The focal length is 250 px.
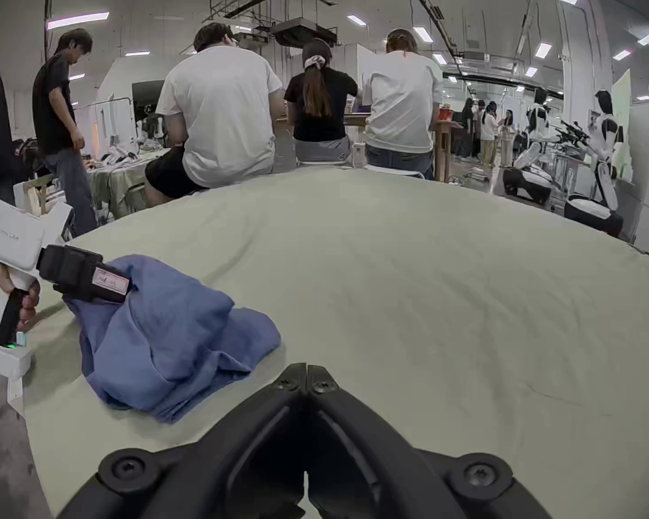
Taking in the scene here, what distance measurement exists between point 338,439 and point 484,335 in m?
0.23

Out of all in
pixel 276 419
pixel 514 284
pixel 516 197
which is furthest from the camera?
pixel 516 197

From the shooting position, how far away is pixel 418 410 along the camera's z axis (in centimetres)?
16.4

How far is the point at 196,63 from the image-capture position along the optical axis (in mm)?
731

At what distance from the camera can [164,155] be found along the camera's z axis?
950 millimetres

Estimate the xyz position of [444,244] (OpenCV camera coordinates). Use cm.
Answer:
(20.6, -2.5, 40.6)

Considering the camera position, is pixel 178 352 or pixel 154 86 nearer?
pixel 178 352

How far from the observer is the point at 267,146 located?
103.8 centimetres

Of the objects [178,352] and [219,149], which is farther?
[219,149]

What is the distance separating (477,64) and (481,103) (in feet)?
6.40

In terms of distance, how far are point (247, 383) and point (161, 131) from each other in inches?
214.47

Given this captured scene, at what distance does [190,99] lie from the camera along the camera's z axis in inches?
30.42

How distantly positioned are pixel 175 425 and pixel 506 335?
0.32 meters

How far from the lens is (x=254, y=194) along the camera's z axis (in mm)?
675

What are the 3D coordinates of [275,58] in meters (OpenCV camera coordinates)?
(-1.351, -5.921, 5.836)

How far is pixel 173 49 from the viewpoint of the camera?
420.1cm

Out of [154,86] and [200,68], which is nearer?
[200,68]

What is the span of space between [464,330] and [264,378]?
0.659ft

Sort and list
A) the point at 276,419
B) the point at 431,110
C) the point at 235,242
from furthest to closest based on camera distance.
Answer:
the point at 431,110, the point at 235,242, the point at 276,419

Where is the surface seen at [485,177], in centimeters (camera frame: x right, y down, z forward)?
(261.7, -131.2, 346.6)

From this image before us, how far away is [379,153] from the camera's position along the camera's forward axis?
1.23 m

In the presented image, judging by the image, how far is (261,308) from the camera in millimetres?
268

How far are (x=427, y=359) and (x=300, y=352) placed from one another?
0.12 meters
